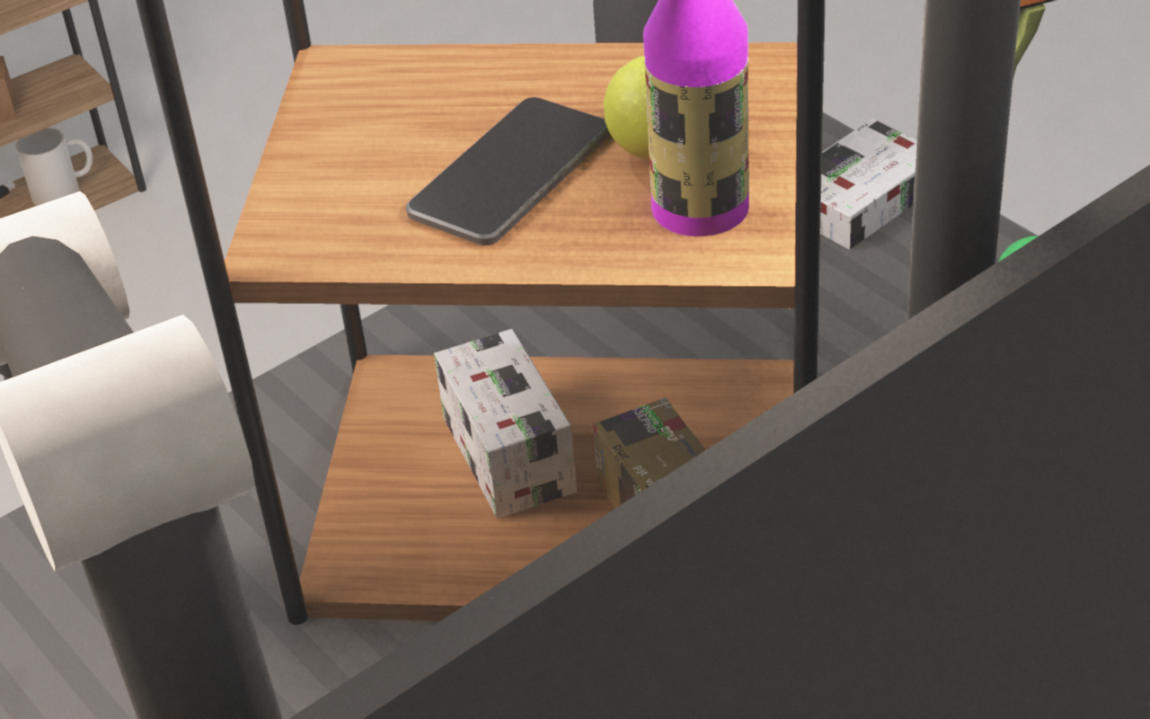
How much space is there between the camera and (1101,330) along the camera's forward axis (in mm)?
1024

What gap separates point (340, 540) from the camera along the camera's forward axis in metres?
1.469

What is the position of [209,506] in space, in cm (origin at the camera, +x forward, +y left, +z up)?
(85.0, 15.8, -6.3)

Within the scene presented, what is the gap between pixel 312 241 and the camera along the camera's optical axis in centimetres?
125.2

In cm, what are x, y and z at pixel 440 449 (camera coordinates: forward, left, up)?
(153.5, 10.5, -7.0)

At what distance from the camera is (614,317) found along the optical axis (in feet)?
5.467

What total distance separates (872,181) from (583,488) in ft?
1.400

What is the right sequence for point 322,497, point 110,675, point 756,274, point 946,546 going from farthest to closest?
point 322,497 → point 110,675 → point 756,274 → point 946,546

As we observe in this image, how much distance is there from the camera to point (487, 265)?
1222 mm

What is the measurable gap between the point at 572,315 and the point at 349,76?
361 millimetres

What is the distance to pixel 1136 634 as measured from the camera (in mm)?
1268

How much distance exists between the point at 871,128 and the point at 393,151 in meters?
0.608

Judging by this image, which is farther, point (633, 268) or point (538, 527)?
point (538, 527)

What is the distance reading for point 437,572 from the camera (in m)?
1.438

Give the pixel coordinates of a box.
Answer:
(506,422)

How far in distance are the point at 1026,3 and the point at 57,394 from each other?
0.742 m

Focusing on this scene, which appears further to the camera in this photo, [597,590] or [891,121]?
[891,121]

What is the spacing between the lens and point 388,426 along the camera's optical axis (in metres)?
1.558
